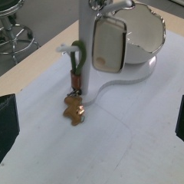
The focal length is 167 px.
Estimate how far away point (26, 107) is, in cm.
33.4
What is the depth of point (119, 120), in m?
0.32
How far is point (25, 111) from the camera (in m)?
0.33
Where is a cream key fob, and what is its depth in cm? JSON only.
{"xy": [109, 45], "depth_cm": 19.5}
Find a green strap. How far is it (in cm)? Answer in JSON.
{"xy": [79, 57], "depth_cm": 24.5}
